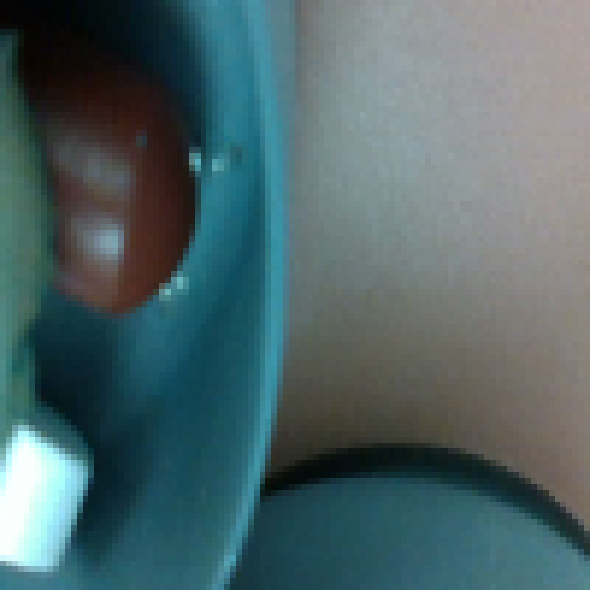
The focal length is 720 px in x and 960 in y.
Q1. Depth of the surface at 109,545 from the viewer? In millimeters, please.
A1. 92 mm.

Q2. The surface at 309,233 from the surface at 109,545, distance? In millimeters, please.
A2. 40 mm.

Q3. What is the depth value of the surface at 8,215? In millimeters, please.
A3. 66 mm.

Q4. How far back from the lens is the surface at 174,392? In millimeters, please.
A4. 93 mm.

Q5. How far from the surface at 174,392 is the surface at 8,215? In millimeters, please.
A5. 32 mm.

Q6. Less than 65 mm between the lens and the surface at 309,233? Yes or no?
A6. No.

Q7. Can you estimate how far the surface at 433,61 is from the surface at 380,439? In millimeters, please.
A7. 43 mm.

